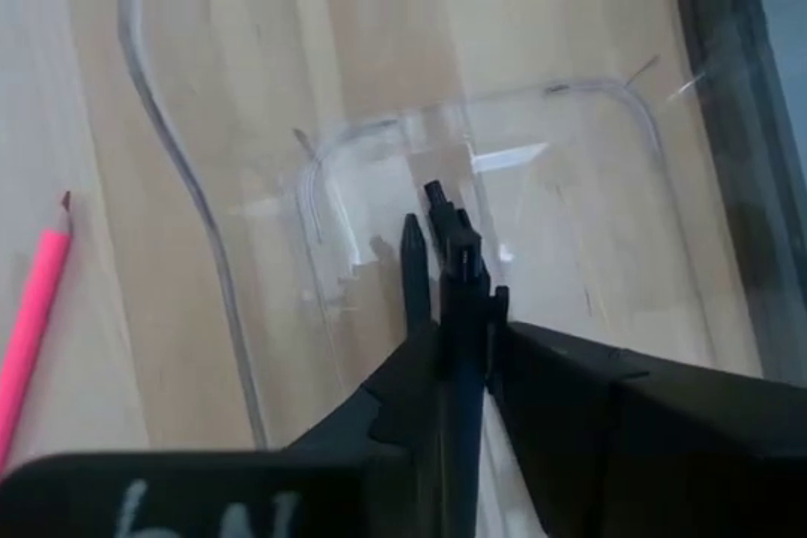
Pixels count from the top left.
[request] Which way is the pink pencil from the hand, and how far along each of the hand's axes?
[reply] 162mm left, 54mm down, 43mm forward
